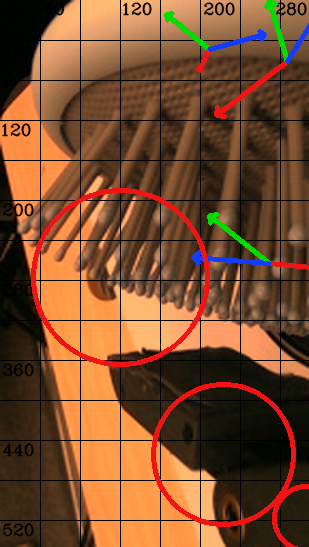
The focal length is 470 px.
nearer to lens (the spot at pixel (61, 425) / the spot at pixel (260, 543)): The spot at pixel (260, 543)
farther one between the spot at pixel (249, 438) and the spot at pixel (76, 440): The spot at pixel (76, 440)
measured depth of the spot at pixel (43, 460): 124.4 centimetres
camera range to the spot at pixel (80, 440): 36.9 centimetres
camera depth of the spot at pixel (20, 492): 127.2 centimetres
